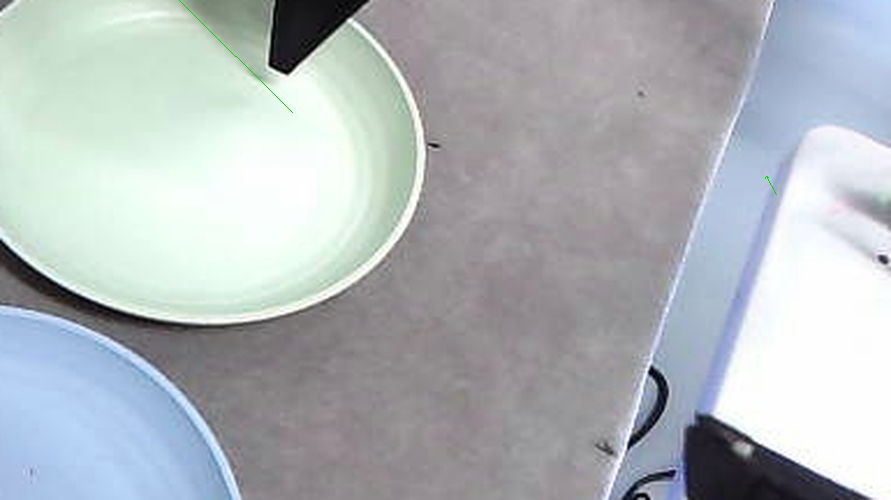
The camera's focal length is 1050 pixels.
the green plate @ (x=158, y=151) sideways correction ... 78 mm left
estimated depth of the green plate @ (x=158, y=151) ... 463 mm
